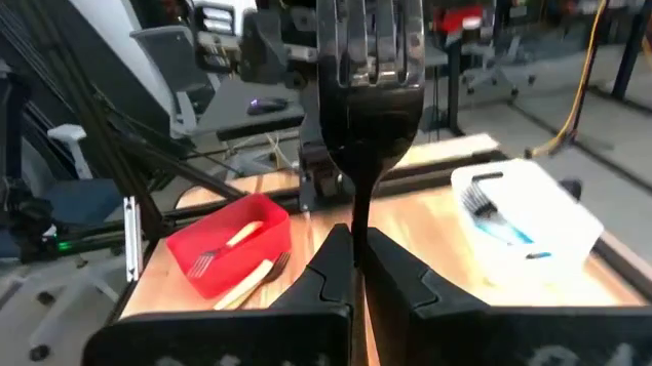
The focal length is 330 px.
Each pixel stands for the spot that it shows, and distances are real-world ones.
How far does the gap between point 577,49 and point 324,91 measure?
174.47 inches

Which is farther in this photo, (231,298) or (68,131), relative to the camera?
(68,131)

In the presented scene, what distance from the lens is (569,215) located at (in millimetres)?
446

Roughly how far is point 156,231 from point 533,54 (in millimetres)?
3919

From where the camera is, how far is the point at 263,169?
253.9 centimetres

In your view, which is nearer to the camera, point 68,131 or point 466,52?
point 68,131

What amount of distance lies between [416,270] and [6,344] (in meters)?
2.286

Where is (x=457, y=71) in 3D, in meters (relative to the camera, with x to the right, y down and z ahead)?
(1.014, -0.864, 2.525)

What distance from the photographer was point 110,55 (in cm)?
278.2

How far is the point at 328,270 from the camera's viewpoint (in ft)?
0.241

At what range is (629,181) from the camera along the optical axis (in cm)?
184.6

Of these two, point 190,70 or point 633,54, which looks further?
point 633,54

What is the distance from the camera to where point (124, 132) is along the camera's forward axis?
569mm

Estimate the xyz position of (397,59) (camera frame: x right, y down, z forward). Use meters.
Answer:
(0.020, -0.034, 0.090)

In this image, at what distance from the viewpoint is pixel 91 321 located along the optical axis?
64.32 inches

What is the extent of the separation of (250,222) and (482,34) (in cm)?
210.9

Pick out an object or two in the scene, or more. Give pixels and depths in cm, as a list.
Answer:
- black fork [370, 115]: 9.2 cm

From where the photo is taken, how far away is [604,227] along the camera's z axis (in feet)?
5.267
